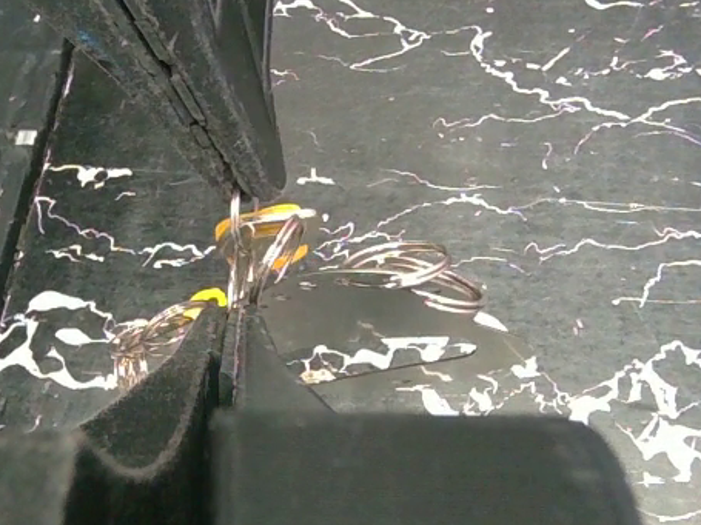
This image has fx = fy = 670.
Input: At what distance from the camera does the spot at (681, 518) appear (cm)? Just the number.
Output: 25.5
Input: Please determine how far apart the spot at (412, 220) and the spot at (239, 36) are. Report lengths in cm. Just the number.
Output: 17.5
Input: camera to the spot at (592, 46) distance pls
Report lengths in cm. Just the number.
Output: 32.7
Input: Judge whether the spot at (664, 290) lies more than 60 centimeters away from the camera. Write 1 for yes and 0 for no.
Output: 0
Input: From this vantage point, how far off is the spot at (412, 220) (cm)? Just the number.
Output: 29.6
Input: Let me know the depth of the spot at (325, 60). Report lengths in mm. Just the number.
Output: 326
